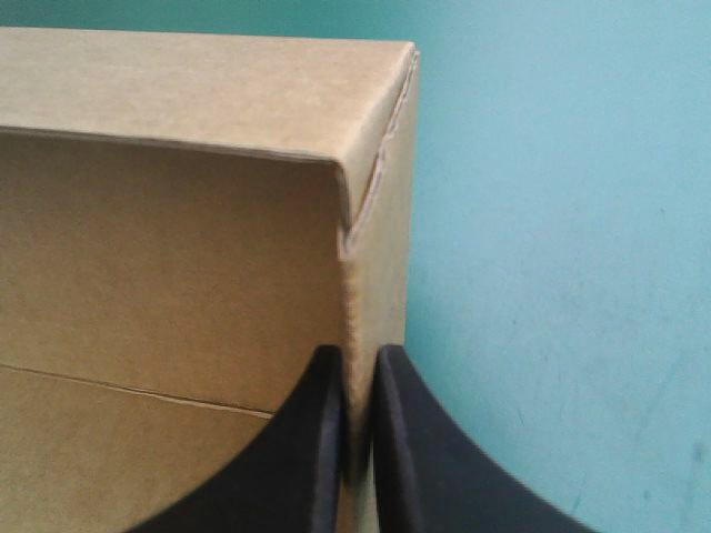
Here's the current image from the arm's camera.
What depth does the camera see the spot at pixel (679, 235) at?
(a) 33.8 cm
(b) 16.3 cm
(a)
What's the as-the-crow-flies distance from the spot at pixel (688, 436) to the spot at pixel (284, 405)?
(a) 18.6 cm
(b) 30.0 cm
(b)
If you measured from the camera, would the spot at pixel (688, 436) or the spot at pixel (362, 464) be closer?
(a) the spot at pixel (688, 436)
(b) the spot at pixel (362, 464)
(b)
Next, the distance between the spot at pixel (654, 460) and the spot at pixel (371, 416).
(a) 26.8 cm
(b) 15.7 cm
(c) 78.1 cm
(d) 45.8 cm
(a)
